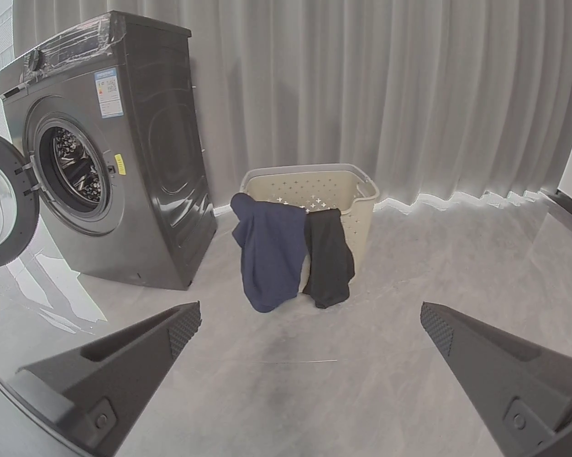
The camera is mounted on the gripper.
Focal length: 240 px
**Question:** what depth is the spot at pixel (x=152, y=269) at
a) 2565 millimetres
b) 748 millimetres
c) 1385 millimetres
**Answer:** b

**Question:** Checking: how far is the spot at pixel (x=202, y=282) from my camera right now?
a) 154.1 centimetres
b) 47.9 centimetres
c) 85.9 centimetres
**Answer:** c

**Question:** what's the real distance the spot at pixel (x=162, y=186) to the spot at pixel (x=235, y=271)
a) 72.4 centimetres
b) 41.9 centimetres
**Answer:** b

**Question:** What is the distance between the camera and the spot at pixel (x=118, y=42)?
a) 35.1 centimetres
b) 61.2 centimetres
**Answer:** a

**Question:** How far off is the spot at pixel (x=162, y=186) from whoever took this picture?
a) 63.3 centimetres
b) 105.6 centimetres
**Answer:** a

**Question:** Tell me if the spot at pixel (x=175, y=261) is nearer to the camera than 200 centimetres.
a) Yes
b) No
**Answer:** a

